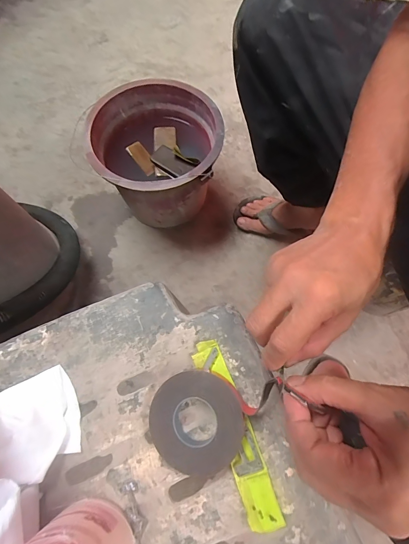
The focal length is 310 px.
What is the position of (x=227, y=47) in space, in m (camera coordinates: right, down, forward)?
(0.071, -0.690, 0.939)

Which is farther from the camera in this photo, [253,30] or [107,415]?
[253,30]

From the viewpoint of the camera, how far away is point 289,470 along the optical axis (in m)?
0.258

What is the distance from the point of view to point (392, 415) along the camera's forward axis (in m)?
0.193

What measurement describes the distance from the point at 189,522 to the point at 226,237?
0.586 m

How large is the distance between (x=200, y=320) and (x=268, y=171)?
0.961 feet

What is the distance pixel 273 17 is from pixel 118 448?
17.99 inches

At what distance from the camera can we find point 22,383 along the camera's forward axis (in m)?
0.284

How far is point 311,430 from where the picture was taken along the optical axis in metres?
0.208

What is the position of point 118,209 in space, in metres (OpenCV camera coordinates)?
(-0.219, -0.161, 0.783)

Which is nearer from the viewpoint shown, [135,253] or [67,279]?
[67,279]

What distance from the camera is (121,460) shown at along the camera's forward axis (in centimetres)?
28.1

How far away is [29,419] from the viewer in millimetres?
273

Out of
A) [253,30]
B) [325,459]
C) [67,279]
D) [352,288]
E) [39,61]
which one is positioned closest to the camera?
[325,459]

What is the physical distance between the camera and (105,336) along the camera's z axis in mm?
295

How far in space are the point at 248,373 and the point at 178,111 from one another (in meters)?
0.616

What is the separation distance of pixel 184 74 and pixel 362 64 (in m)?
0.737

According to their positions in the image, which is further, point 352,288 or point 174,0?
point 174,0

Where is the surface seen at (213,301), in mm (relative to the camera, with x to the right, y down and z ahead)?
(20, 69, 714)

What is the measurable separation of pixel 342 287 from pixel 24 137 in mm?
943

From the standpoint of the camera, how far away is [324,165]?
1.352ft

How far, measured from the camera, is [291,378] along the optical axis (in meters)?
0.242

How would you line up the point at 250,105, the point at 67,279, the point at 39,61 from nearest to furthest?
the point at 250,105
the point at 67,279
the point at 39,61
